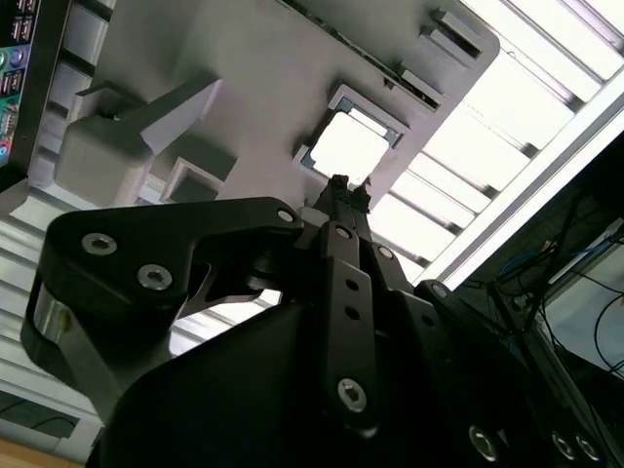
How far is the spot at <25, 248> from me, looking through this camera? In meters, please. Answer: 0.346 meters.
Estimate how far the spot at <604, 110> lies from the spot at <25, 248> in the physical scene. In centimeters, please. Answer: 47.7 centimeters.
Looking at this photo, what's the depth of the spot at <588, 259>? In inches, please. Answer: 44.9 inches.
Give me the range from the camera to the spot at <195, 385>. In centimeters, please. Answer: 6.0 centimeters.
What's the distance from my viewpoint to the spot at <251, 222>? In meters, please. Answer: 0.105 meters.
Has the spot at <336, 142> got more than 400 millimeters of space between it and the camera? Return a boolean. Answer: False
